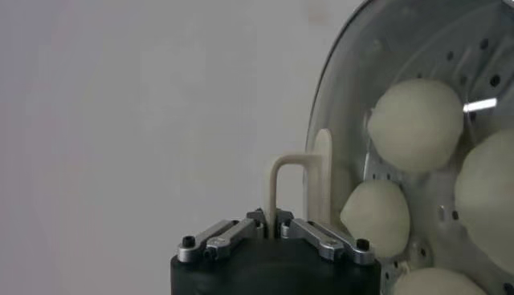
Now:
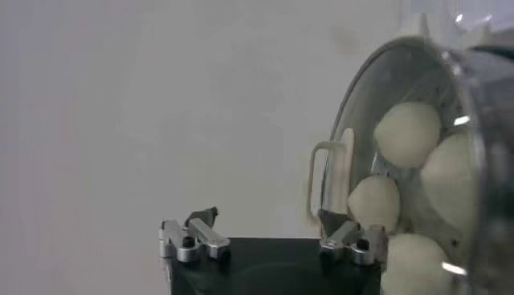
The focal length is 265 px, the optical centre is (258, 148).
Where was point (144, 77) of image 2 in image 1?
[74, 88]
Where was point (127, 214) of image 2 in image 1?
[82, 256]
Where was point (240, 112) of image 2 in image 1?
[200, 114]
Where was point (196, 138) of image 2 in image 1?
[152, 152]
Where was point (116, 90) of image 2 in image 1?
[42, 109]
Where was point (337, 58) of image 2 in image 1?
[306, 34]
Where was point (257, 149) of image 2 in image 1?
[227, 155]
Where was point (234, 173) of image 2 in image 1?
[204, 187]
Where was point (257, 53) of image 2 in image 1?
[209, 39]
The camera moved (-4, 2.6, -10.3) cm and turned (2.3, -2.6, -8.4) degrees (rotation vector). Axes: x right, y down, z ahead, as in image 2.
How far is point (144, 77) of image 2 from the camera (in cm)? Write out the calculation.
Match in image 1: (74, 88)
Lens distortion: small
Corrected for the turn = (74, 88) rotated by (-2.3, 2.6, 8.4) degrees = (102, 76)
Parallax in x = 102 − 144 = -42 px
Pixels from centre = 102 − 258 = -156 px
Depth = (focal length × move right − pixels from centre × move ahead) ÷ parallax = (265 × (-4) − (-156) × (-10.3)) ÷ (-42) = (-1060 − 1606.8) ÷ (-42) = -2666.8 ÷ (-42) = 63.5 cm
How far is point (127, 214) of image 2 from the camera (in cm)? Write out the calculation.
Match in image 1: (82, 256)
Lens distortion: small
Corrected for the turn = (82, 256) rotated by (-2.3, 2.6, 8.4) degrees = (82, 239)
Parallax in x = 82 − 127 = -45 px
Pixels from centre = 82 − 258 = -176 px
Depth = (focal length × move right − pixels from centre × move ahead) ÷ parallax = (265 × (-4) − (-176) × (-10.3)) ÷ (-45) = (-1060 − 1812.8) ÷ (-45) = -2872.8 ÷ (-45) = 63.8 cm
